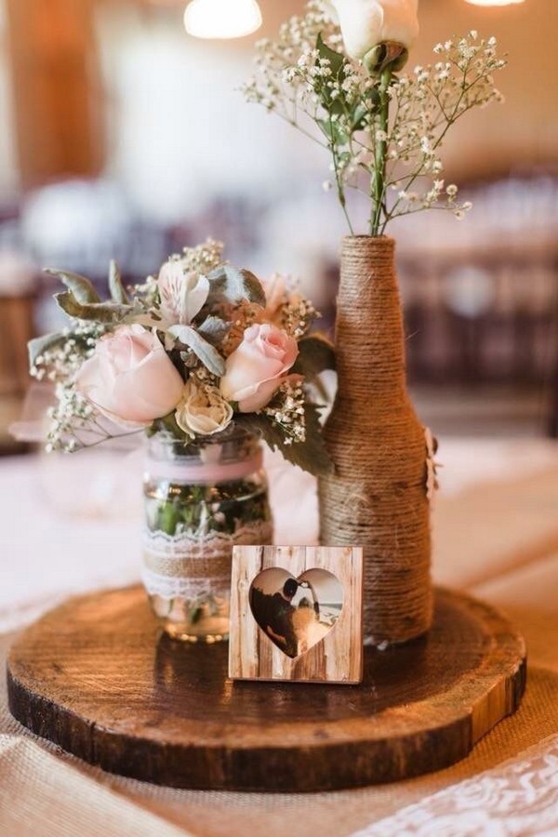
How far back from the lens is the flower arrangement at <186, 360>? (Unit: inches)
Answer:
Roughly 33.4 inches from the viewpoint.
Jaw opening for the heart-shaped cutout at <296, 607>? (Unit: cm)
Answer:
The heart-shaped cutout at <296, 607>: about 5.2 centimeters.
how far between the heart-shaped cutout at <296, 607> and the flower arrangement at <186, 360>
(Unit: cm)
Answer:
Around 15.4 centimeters, point to point.
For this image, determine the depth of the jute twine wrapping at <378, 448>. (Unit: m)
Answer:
Estimated at 0.874 meters.
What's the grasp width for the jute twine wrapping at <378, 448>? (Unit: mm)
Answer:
57 millimeters
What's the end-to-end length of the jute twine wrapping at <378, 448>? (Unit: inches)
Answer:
Somewhere around 9.5 inches.
